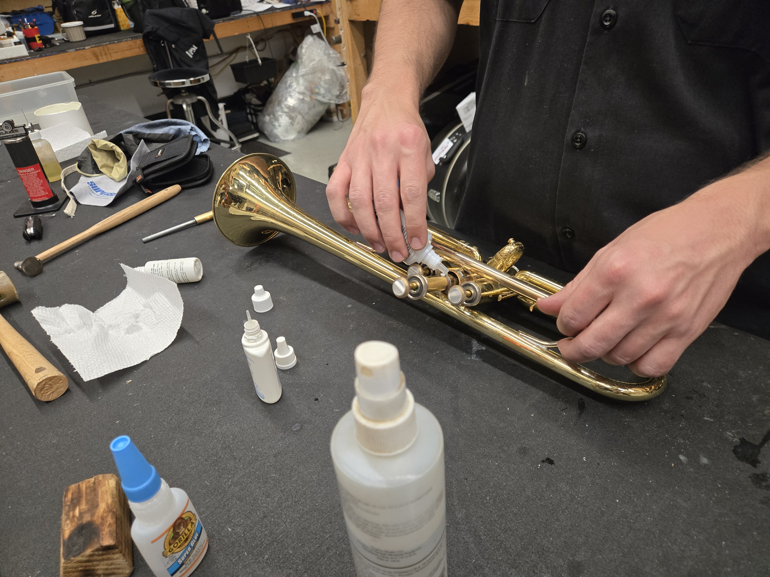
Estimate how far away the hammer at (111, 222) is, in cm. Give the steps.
Edge pixels: (18, 270), (181, 190)
Actual size across the line of sight ≈ 26.5 cm
Size in pixels = √((181 − 18)² + (270 − 190)²) = 182 px
Focal length ≈ 510 px
Depth = focal length × actual size ÷ size in pixels = 510 × 26.5 ÷ 182 = 74.3 cm
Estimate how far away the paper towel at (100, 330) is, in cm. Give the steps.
Edge pixels: (55, 345), (176, 284)
Actual size across the line of sight ≈ 14.1 cm
Size in pixels = √((176 − 55)² + (345 − 284)²) = 136 px
Depth = focal length × actual size ÷ size in pixels = 510 × 14.1 ÷ 136 = 52.9 cm
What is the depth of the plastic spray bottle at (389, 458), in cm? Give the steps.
Edge pixels: (381, 341), (390, 575)
Actual size across the line of sight ≈ 11.7 cm
Size in pixels = √((390 − 381)² + (575 − 341)²) = 234 px
Depth = focal length × actual size ÷ size in pixels = 510 × 11.7 ÷ 234 = 25.5 cm
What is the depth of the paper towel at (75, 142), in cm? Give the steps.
Edge pixels: (53, 150), (106, 132)
Actual size across the line of sight ≈ 12.4 cm
Size in pixels = √((106 − 53)² + (150 − 132)²) = 56 px
Depth = focal length × actual size ÷ size in pixels = 510 × 12.4 ÷ 56 = 112.9 cm
